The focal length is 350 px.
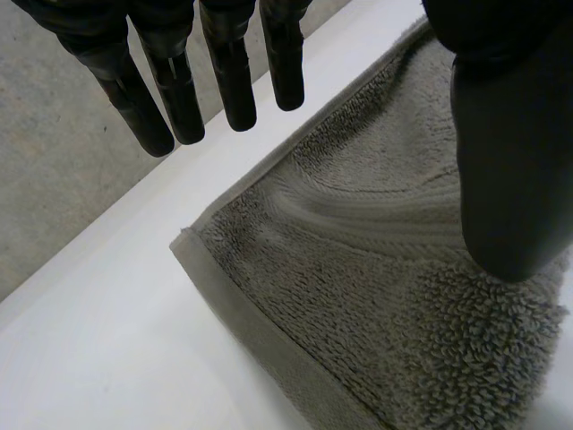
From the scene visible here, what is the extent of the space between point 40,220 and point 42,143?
0.407 feet

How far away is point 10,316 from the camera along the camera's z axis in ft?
1.579

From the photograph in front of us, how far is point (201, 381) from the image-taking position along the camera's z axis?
0.191 metres

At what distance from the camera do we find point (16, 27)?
0.491m

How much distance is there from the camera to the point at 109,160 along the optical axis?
0.594m

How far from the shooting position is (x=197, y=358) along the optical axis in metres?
0.205

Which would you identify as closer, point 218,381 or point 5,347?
point 218,381

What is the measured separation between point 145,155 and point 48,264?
23.7cm

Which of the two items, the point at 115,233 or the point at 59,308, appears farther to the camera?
the point at 115,233

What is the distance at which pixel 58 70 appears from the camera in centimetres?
52.7

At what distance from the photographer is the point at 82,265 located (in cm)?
46.6

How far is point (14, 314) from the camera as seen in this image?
0.477m

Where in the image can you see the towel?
[376,296]

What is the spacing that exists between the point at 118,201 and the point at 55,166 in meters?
0.108

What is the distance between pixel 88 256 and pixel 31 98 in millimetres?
258

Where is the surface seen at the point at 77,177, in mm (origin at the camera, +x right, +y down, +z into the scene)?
(-346, -66, 576)

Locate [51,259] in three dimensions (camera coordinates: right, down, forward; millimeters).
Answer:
(-394, 69, 583)
